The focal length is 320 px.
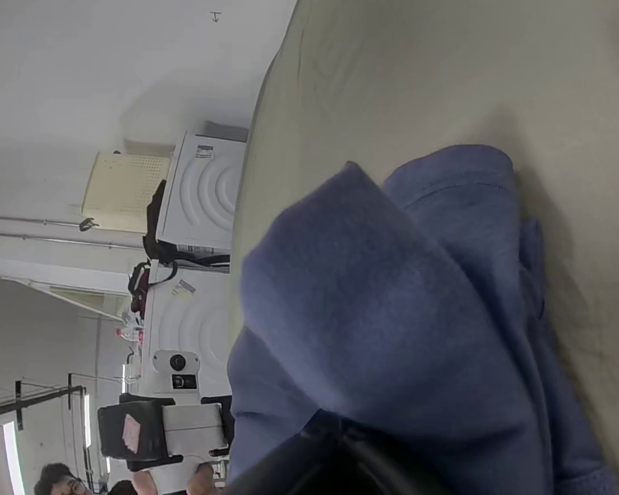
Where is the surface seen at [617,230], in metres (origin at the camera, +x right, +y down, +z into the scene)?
(0.066, -0.006, 0.047)

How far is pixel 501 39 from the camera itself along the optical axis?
79mm

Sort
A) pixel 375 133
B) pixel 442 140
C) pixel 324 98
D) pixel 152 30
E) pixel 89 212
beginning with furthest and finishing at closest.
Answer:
pixel 89 212, pixel 152 30, pixel 324 98, pixel 375 133, pixel 442 140

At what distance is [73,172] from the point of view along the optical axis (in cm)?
187.0

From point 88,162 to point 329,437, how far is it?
236.1 cm

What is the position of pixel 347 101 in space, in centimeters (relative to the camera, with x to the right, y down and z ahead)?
(2.5, -10.3, 20.9)

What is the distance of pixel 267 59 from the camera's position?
1.14 meters

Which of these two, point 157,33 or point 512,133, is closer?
point 512,133

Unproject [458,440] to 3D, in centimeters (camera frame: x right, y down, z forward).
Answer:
(3.8, 5.0, 6.6)

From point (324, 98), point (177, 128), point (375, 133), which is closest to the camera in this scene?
point (375, 133)

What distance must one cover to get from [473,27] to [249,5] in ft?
3.74

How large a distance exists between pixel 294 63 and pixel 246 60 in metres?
0.85

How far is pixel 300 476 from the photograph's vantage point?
0.07m

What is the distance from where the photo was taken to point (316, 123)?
0.918 ft

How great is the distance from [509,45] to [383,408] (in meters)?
0.12

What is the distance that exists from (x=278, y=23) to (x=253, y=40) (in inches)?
5.06

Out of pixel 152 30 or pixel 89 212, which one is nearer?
pixel 152 30

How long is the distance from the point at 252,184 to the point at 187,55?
0.79 m

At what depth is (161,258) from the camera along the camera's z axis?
123.6 cm

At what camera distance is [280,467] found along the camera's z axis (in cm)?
6.7

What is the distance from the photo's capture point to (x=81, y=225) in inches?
57.61

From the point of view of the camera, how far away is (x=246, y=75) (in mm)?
1223

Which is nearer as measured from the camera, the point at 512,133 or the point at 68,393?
the point at 512,133
